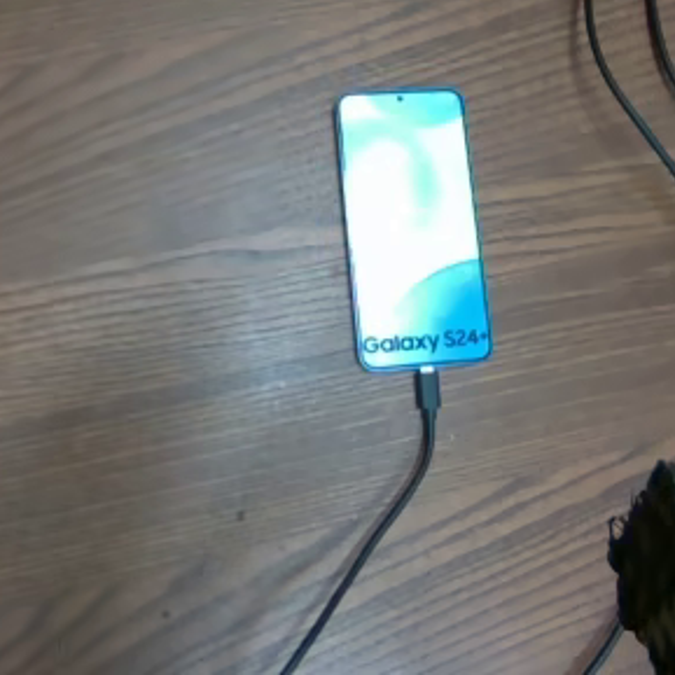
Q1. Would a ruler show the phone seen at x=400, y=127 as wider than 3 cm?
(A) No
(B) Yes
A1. B

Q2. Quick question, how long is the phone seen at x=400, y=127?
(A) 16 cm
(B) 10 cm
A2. A

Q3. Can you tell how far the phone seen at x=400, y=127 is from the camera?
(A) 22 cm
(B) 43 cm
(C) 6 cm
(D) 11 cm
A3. B

